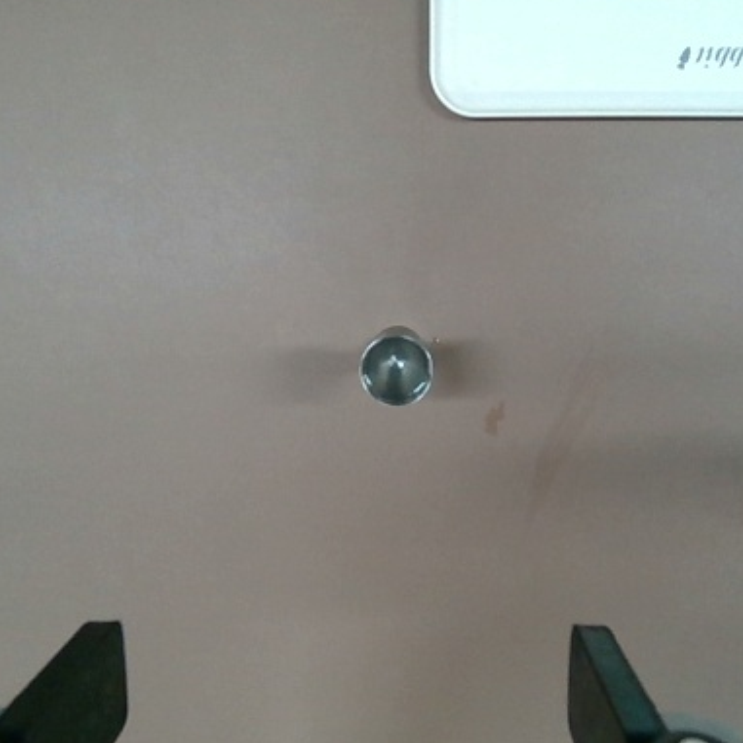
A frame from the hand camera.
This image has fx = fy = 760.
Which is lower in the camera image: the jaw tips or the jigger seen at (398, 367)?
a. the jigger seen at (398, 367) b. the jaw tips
b. the jaw tips

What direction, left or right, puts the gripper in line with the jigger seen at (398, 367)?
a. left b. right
b. right

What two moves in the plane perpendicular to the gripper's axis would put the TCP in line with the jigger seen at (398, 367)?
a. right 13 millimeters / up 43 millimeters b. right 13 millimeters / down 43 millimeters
a. right 13 millimeters / up 43 millimeters

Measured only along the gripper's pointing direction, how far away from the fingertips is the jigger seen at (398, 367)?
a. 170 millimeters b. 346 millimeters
b. 346 millimeters

